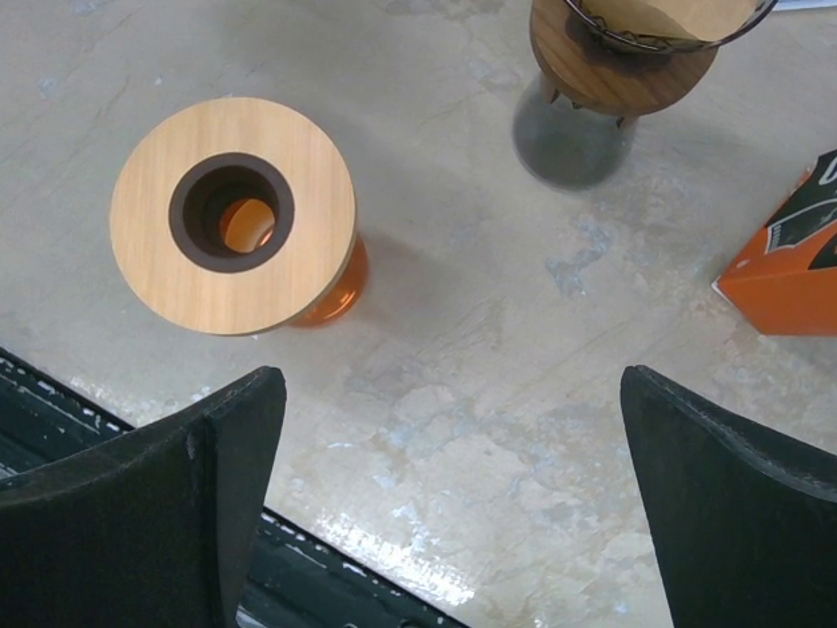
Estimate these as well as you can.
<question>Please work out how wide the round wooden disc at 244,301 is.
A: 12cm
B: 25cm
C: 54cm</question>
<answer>A</answer>
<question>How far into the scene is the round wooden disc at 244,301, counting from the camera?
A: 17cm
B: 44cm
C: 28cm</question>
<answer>C</answer>
